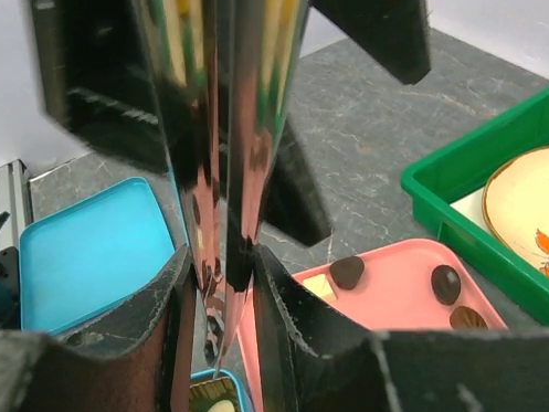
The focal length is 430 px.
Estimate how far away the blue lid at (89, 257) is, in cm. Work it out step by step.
True size ≈ 19.1 cm
Endpoints: (21, 290), (165, 222)
Apparent size = sqrt((165 - 21)^2 + (290 - 222)^2) = 159 px
Distance = focal length * true size / apparent size = 430 * 19.1 / 159 = 51.7 cm
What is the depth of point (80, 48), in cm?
9.8
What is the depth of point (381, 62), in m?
0.177
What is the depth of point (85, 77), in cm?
10.6
